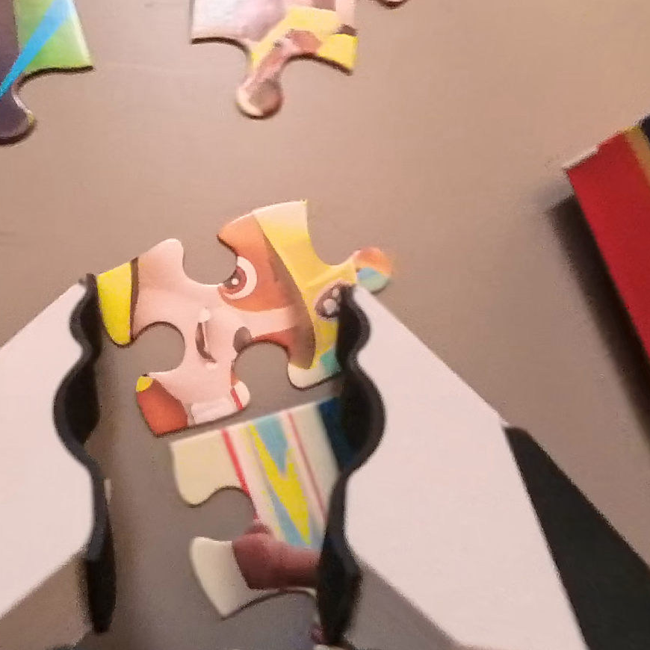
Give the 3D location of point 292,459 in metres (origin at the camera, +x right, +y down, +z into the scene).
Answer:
(-0.010, 0.034, 0.151)

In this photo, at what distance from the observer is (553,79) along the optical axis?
0.177 metres

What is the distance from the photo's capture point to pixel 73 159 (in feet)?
0.494

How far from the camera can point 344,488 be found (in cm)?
8.1

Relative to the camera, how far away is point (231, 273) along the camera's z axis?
6.07 inches

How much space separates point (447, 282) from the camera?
16.4cm

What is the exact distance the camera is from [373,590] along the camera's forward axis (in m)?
0.070

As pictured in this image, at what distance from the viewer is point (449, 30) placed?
174mm

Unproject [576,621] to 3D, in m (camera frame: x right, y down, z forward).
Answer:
(0.026, 0.032, 0.069)

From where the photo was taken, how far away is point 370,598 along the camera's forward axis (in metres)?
0.071

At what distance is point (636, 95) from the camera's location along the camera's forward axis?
18.1 centimetres
